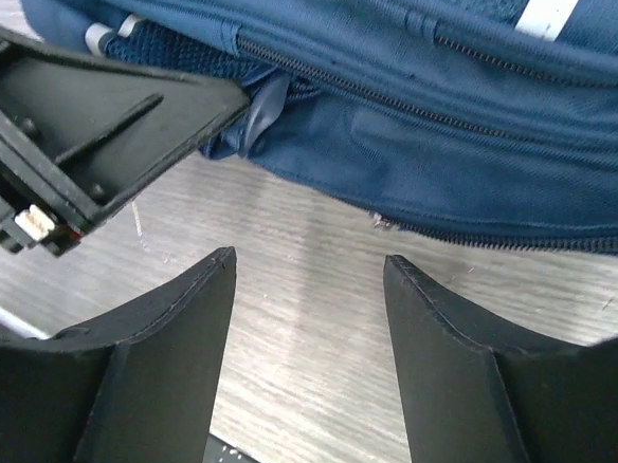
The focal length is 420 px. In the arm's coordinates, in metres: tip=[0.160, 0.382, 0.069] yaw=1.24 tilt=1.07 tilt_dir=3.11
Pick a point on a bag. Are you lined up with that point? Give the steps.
Bag: pixel (412, 55)
Going straight down, the gripper lands at: (362, 264)
Offset right in the image ≈ 0.044 m
Offset up in the image ≈ 0.060 m
Image right, in the arm's axes = (cos(yaw), sin(yaw)) = (cos(1.24), sin(1.24)) = (0.325, 0.946)
Image up, in the arm's axes = (-sin(yaw), cos(yaw)) = (-0.946, 0.325)
Move = offset right · image right + offset up · image up = 0.044 · (0.325, 0.946) + 0.060 · (-0.946, 0.325) = (-0.042, 0.061) m
New position = tip + move = (0.160, 0.382) + (-0.042, 0.061) = (0.118, 0.443) m
Distance to move = √((-0.042)² + 0.061²) = 0.074 m
Lined up (within 0.02 m)? 0.074 ≥ 0.02, so no
